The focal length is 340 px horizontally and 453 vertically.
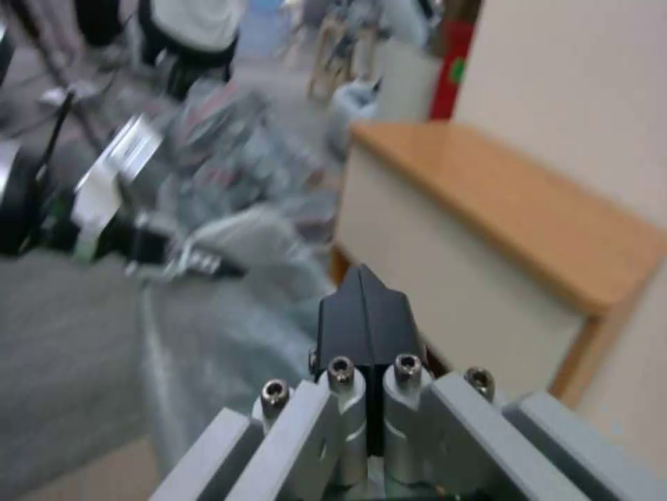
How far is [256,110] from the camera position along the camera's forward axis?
1.178 m

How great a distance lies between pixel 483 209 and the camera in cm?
42.6

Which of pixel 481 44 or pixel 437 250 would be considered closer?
pixel 437 250

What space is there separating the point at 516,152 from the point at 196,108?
0.864 m

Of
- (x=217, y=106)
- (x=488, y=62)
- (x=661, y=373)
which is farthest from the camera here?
(x=217, y=106)

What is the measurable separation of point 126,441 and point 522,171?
771 millimetres

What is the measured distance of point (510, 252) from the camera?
1.263ft

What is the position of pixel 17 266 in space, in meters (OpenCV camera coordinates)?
(-0.777, 0.024, 0.817)

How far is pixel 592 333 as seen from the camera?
1.133 ft

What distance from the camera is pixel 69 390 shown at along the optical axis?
62.4 cm

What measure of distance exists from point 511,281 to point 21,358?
2.870 ft

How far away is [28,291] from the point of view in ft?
2.509

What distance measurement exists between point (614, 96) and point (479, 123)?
234 mm

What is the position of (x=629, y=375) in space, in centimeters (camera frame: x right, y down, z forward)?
(52.3, 16.2, 58.9)

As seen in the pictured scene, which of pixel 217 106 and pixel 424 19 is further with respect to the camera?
pixel 424 19

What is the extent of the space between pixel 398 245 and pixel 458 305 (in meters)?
0.118

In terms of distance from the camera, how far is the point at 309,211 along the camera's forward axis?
3.581ft

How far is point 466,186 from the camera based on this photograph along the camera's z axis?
466 mm

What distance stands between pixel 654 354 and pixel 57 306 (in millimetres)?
1174

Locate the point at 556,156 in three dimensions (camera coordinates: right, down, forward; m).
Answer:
(0.415, -0.134, 0.621)

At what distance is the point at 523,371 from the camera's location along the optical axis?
0.396m

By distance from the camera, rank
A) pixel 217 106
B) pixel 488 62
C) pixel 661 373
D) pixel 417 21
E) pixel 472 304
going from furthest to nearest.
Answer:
pixel 417 21 > pixel 217 106 > pixel 488 62 > pixel 661 373 > pixel 472 304

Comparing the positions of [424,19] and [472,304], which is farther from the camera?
[424,19]
